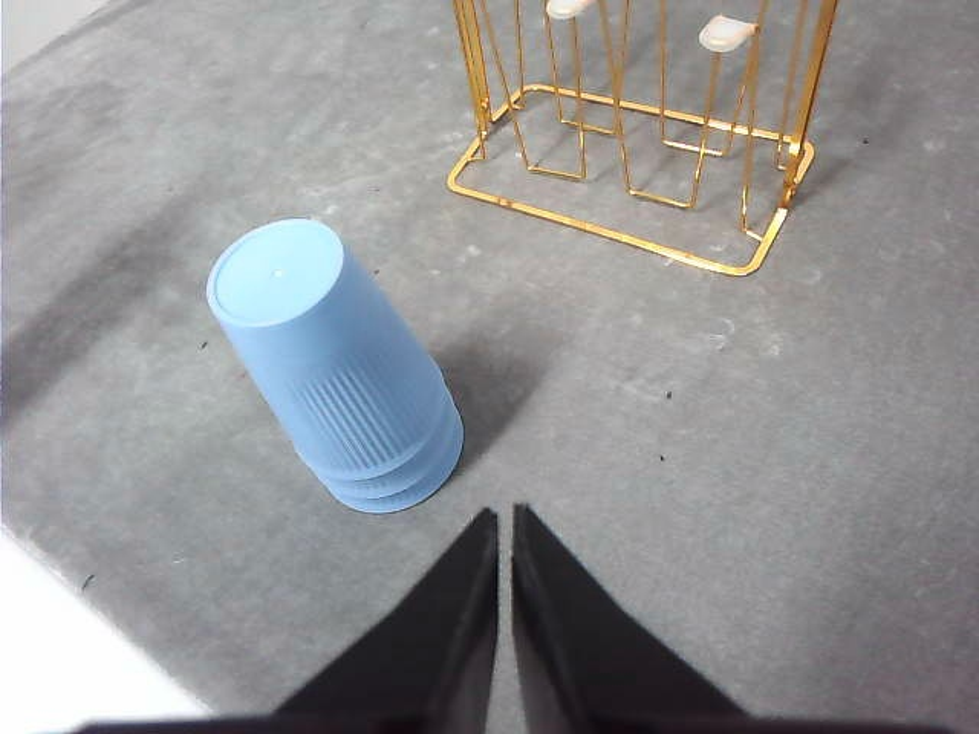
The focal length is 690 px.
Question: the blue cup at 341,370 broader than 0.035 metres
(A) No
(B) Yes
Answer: B

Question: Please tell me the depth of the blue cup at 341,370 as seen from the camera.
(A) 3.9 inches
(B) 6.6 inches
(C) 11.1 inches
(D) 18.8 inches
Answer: C

